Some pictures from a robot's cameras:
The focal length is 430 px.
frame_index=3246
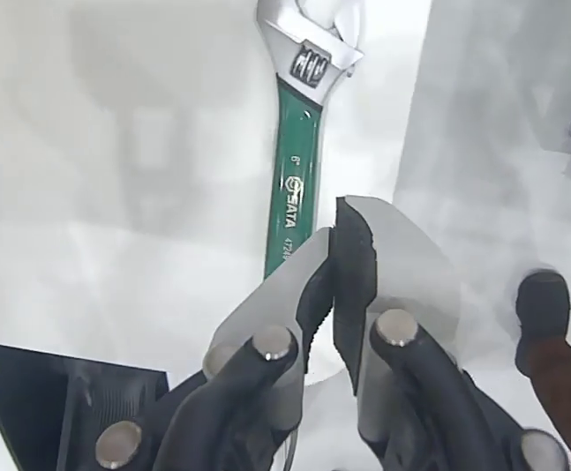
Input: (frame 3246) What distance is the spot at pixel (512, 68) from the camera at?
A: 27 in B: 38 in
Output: A: 27 in
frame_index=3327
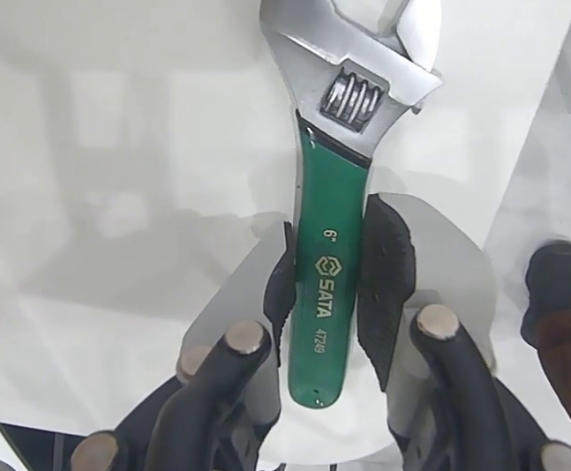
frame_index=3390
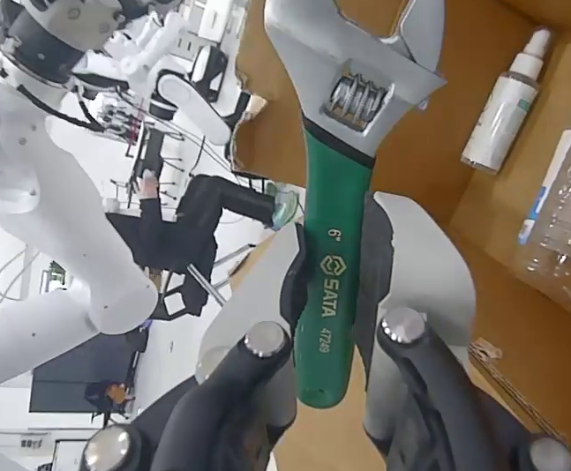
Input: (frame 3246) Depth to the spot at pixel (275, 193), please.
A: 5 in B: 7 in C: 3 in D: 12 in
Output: B: 7 in
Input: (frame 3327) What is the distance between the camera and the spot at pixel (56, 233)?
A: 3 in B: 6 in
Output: B: 6 in
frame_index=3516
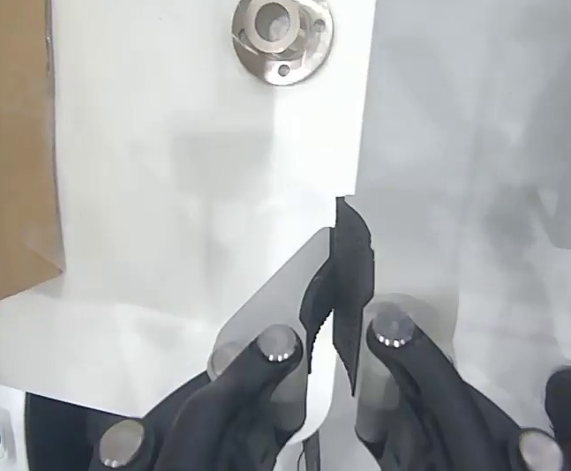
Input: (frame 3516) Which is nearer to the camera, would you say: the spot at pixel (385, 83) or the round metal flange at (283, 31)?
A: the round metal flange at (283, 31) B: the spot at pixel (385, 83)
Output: A: the round metal flange at (283, 31)
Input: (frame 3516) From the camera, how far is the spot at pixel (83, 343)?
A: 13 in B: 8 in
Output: A: 13 in
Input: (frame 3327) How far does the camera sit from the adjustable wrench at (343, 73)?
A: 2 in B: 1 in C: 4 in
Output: C: 4 in
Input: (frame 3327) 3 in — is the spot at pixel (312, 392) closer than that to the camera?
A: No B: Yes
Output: A: No
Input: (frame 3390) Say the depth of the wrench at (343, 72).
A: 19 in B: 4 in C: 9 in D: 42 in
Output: B: 4 in
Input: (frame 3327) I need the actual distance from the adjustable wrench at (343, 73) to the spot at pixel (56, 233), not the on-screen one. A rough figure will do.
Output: 4 in
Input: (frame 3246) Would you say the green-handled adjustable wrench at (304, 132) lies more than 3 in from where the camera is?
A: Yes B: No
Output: A: Yes
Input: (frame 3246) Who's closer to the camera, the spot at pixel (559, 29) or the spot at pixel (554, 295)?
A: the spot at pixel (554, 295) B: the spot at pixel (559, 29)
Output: B: the spot at pixel (559, 29)
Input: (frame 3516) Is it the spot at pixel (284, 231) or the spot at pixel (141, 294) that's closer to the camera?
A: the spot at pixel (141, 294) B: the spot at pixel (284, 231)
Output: B: the spot at pixel (284, 231)
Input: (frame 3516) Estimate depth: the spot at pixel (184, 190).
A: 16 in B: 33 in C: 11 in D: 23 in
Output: C: 11 in
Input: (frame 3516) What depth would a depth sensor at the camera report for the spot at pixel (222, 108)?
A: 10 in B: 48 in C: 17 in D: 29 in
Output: A: 10 in
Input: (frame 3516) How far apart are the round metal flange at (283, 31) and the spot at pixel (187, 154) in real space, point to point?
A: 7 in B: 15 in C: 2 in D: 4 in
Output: D: 4 in
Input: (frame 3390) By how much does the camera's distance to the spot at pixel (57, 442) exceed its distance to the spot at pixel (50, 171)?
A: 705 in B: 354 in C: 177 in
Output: C: 177 in
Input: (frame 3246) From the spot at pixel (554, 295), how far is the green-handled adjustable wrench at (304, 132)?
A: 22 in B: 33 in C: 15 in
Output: B: 33 in
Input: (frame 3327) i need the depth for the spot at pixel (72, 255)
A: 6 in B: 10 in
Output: A: 6 in
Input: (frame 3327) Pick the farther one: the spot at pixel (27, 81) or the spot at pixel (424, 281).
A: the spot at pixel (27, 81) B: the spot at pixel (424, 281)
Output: A: the spot at pixel (27, 81)
